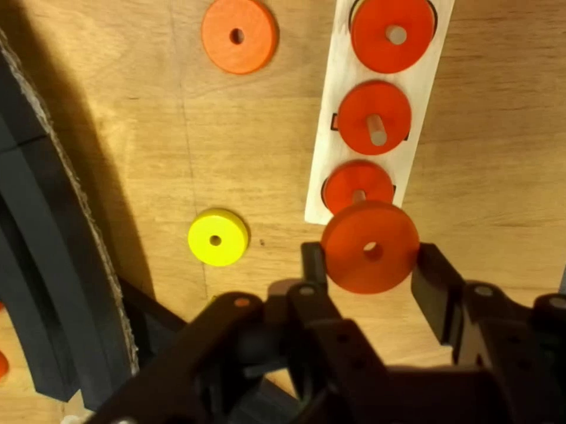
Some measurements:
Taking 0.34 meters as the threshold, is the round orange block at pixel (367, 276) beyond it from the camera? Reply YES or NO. NO.
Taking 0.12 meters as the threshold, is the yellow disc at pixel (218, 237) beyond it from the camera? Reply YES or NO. YES.
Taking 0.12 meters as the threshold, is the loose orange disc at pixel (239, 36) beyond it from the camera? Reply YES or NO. YES.
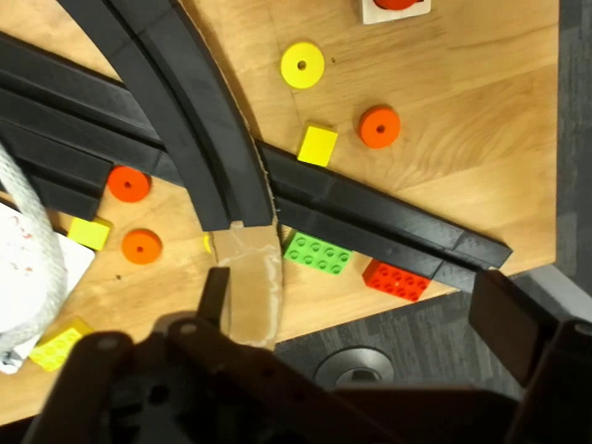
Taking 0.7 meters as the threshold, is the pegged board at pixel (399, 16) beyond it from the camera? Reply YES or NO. NO.
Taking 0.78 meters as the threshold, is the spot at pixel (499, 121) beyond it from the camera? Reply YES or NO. NO.
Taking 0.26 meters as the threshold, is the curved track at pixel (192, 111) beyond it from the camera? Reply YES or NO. YES.
